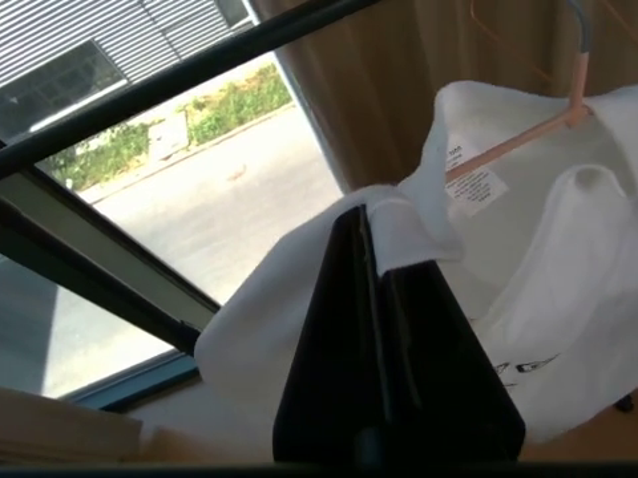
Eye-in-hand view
Prompt: I need the depth offset of the spot at pixel (x=197, y=404) relative to the spot at pixel (x=33, y=437), please. I need it in m. Answer in a sentence.
Response: Taking the spot at pixel (x=33, y=437) as the reference, the spot at pixel (x=197, y=404) is farther away by 0.84 metres.

Prompt: For this image, determine the depth of the spot at pixel (x=87, y=430). I need it in m. Answer in a sentence.
Response: In this image, the depth of the spot at pixel (x=87, y=430) is roughly 0.78 metres.

Prompt: Would you say the spot at pixel (x=194, y=264) sits under 0.68 metres away from the camera?
Response: Nope.

Prompt: Distance, the spot at pixel (x=188, y=418) to the spot at pixel (x=166, y=388) (m)? Answer in a sentence.
Response: Measured point to point, the spot at pixel (x=188, y=418) and the spot at pixel (x=166, y=388) are 0.17 metres apart.

Prompt: How far from the spot at pixel (x=197, y=404) is the spot at pixel (x=194, y=413) (m)? Answer in a sentence.
Response: The spot at pixel (x=197, y=404) lies at a distance from the spot at pixel (x=194, y=413) of about 0.03 metres.

Prompt: Estimate the distance between the camera and the spot at pixel (x=194, y=413). I need it in m. Answer in a sentence.
Response: From the lens, the spot at pixel (x=194, y=413) is about 1.53 metres away.

Prompt: How far from the camera would you say the spot at pixel (x=166, y=388) is (m)? Answer in a sentence.
Response: The distance from the camera to the spot at pixel (x=166, y=388) comes out to 1.64 metres.

Prompt: How far back from the lens is the spot at pixel (x=188, y=418) (m)? Answer in a sentence.
Response: The distance from the camera to the spot at pixel (x=188, y=418) is 1.53 metres.

